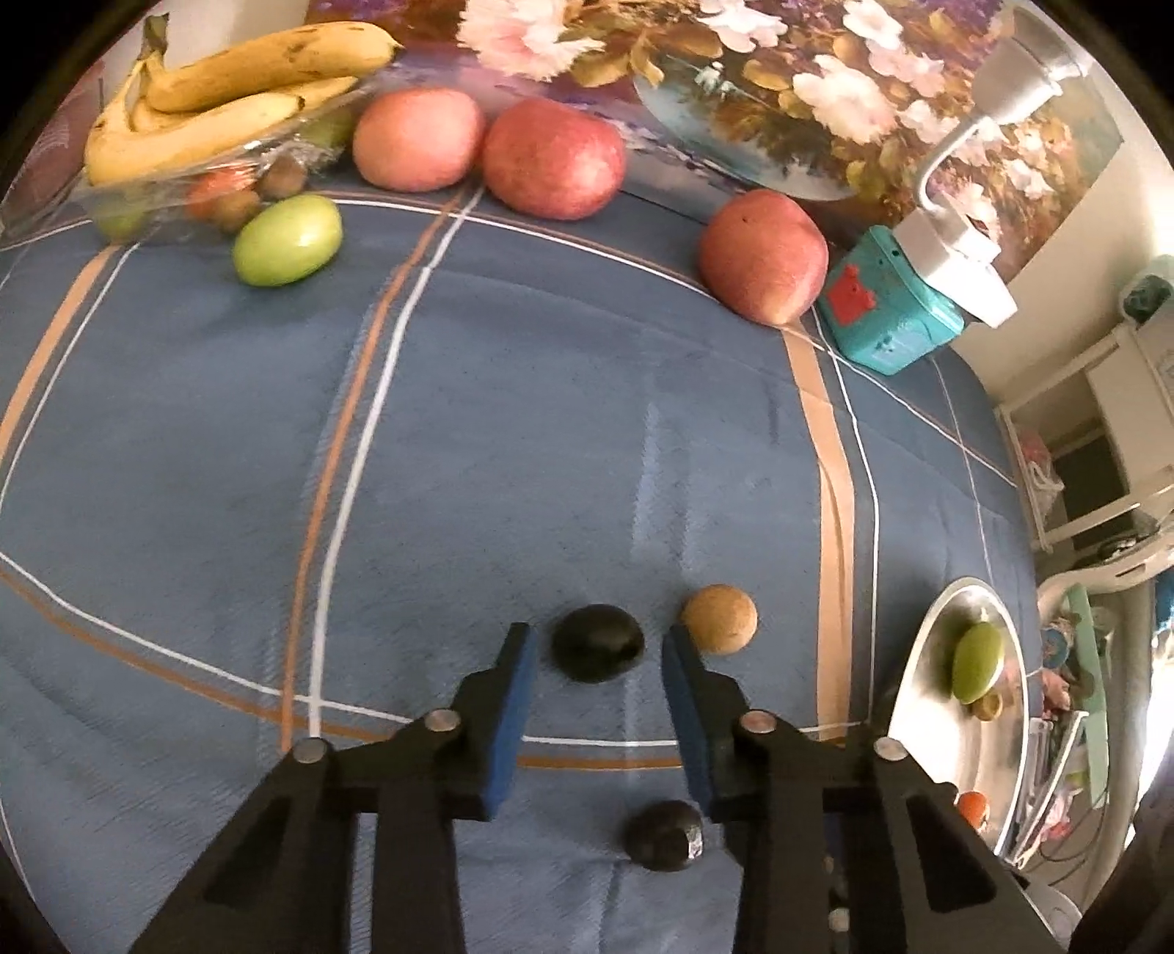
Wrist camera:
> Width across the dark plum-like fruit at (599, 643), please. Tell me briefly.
About 0.029 metres, judging by the image.
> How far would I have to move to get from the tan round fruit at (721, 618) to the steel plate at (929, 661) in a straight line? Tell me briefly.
About 0.177 metres, straight-line.
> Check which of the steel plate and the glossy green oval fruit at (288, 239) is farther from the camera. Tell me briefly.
It's the steel plate.
